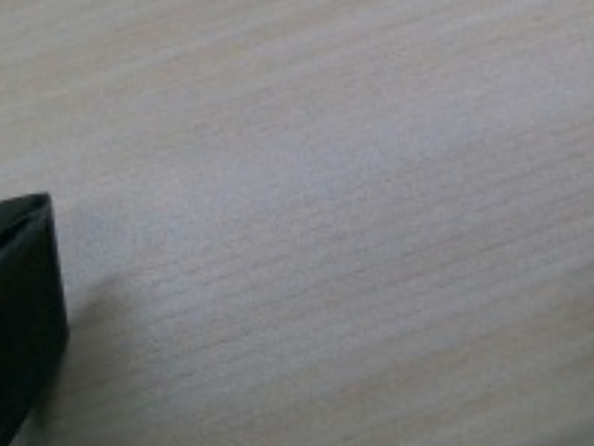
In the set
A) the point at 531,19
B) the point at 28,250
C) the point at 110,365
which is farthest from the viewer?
the point at 531,19

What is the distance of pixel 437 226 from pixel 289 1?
0.053m

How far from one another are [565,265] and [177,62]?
0.076 metres

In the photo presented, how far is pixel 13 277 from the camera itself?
76 mm

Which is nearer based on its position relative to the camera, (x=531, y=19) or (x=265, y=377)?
(x=265, y=377)

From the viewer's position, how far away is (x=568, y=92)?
0.114 meters

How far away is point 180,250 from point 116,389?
23 mm

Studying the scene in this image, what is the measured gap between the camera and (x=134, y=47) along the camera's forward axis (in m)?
0.122

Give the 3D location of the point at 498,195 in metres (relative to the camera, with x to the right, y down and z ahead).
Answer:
(0.033, -0.005, 0.107)

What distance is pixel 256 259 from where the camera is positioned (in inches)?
4.13

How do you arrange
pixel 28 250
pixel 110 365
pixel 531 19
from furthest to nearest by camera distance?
pixel 531 19 → pixel 110 365 → pixel 28 250

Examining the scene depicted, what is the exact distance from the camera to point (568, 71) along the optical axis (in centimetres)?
11.6

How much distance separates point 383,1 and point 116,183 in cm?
6.0

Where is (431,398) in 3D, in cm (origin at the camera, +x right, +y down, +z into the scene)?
(2.0, 2.5, 9.5)

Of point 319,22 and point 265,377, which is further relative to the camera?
point 319,22

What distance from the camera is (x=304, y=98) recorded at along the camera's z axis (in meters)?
0.116

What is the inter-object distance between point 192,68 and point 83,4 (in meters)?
0.027

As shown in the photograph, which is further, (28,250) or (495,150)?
(495,150)

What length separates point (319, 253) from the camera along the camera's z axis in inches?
4.13

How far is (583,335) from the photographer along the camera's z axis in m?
0.097

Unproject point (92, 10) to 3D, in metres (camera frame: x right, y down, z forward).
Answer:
(-0.039, -0.041, 0.126)

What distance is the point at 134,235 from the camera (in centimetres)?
10.8
